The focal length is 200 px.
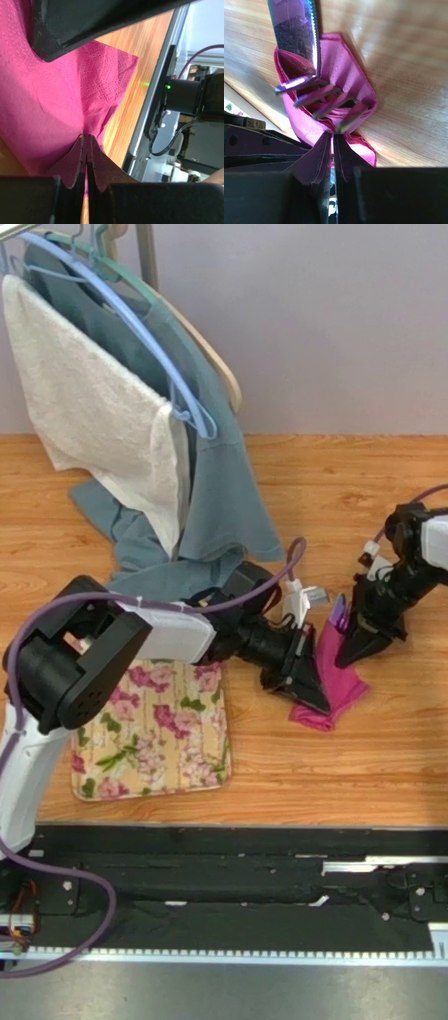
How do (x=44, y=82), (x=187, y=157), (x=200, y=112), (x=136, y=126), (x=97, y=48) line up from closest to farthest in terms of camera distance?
(x=44, y=82)
(x=97, y=48)
(x=136, y=126)
(x=200, y=112)
(x=187, y=157)

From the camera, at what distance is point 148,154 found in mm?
412

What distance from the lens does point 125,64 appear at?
131mm

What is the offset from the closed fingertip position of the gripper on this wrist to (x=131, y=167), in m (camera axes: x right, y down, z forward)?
(0.049, 0.069, 0.187)

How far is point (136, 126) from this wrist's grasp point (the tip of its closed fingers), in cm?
20.1

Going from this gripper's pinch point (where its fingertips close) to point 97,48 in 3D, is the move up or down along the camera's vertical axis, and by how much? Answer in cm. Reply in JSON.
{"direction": "up", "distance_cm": 5.8}

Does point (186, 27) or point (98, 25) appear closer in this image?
point (98, 25)

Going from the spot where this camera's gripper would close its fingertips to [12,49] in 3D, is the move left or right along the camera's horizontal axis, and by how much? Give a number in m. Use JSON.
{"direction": "left", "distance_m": 0.019}

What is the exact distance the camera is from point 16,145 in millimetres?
92

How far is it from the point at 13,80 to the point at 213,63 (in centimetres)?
73.3

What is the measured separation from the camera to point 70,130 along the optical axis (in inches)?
4.72

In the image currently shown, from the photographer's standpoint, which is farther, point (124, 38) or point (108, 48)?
point (124, 38)

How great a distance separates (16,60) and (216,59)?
2.390 ft

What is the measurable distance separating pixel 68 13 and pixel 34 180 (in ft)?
0.204

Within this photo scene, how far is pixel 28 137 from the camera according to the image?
3.70 inches

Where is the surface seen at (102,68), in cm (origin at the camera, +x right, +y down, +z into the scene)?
(-0.6, -2.7, 12.4)

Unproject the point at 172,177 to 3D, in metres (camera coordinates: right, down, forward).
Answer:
(0.262, 0.292, 0.932)

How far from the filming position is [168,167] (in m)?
0.855

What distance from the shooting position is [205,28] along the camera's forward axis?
0.637 meters

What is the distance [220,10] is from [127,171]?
513mm

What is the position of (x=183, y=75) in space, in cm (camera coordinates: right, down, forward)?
(16.5, -8.6, 49.6)

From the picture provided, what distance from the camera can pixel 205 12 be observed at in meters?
0.591

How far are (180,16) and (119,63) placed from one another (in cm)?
40.7

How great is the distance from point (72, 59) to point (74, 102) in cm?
2.5

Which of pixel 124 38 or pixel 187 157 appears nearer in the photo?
pixel 124 38

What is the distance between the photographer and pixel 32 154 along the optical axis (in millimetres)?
100

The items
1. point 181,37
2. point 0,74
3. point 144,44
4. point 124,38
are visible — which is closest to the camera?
point 0,74
